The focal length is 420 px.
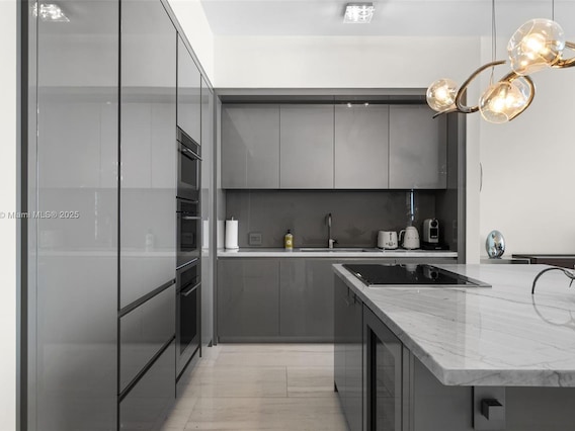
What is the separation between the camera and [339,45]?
373 cm

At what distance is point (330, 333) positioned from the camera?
12.4 ft

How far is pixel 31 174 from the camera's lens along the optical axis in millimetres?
1053

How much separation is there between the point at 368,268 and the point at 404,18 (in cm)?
220

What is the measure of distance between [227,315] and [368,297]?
2455mm

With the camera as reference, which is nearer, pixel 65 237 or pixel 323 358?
pixel 65 237

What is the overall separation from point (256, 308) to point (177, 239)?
154 centimetres

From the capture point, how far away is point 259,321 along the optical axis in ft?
12.4

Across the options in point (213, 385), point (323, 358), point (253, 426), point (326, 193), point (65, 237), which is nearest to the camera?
point (65, 237)

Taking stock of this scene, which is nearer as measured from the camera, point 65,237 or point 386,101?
point 65,237

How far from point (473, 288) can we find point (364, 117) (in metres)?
2.53

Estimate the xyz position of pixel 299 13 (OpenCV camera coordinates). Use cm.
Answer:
(9, -157, 328)

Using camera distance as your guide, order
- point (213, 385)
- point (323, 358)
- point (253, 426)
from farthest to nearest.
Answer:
1. point (323, 358)
2. point (213, 385)
3. point (253, 426)

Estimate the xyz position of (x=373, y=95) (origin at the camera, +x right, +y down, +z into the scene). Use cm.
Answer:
(76, -107, 377)

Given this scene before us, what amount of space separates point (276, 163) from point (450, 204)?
5.41 feet

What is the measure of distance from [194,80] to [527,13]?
8.76ft

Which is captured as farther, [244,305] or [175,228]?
[244,305]

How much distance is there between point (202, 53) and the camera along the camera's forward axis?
10.5 feet

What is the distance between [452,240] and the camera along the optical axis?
3891 mm

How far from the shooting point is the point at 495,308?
1.37 m

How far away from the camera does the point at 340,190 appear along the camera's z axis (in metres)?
4.27

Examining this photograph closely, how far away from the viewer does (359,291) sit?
1693mm

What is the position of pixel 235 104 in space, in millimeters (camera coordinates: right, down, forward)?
(-493, -1046, 3958)
